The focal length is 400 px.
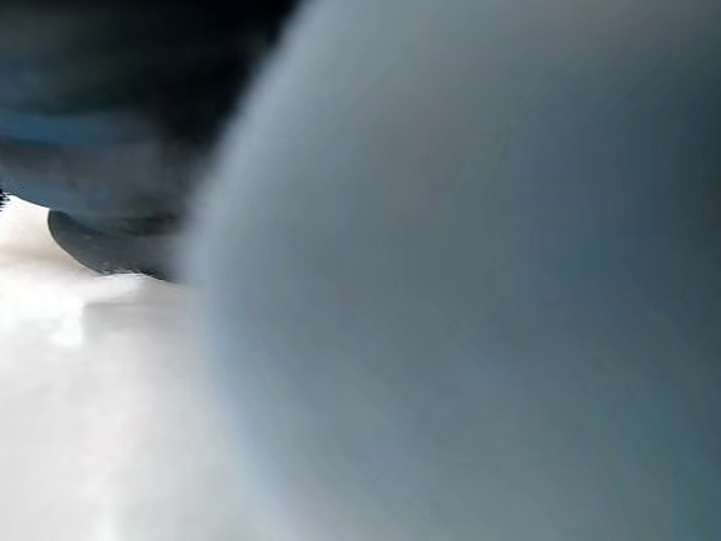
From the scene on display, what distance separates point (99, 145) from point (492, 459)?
0.267 feet

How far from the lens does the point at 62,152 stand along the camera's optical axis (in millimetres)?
71

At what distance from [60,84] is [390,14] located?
5.2 cm

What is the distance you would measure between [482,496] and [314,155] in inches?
3.13

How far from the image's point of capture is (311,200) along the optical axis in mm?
61

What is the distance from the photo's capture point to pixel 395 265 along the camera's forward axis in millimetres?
53

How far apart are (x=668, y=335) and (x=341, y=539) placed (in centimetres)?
6.1

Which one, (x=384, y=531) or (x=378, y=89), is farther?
(x=378, y=89)

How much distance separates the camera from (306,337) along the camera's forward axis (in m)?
0.101

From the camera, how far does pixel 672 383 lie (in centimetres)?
7.1

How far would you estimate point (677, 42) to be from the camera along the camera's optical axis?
5.8 centimetres

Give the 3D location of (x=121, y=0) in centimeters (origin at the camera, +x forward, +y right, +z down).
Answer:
(5.1, -3.0, -3.4)

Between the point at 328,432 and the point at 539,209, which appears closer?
the point at 539,209

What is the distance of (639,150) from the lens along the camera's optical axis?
0.164 feet

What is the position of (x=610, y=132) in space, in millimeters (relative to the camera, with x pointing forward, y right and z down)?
(49, 28, -15)

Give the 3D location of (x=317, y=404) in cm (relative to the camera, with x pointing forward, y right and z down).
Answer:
(9.8, -1.1, 3.4)

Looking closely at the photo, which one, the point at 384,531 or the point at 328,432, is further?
the point at 328,432

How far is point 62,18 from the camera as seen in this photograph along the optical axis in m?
0.045

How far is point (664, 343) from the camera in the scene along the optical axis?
69 mm

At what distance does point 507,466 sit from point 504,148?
0.120ft
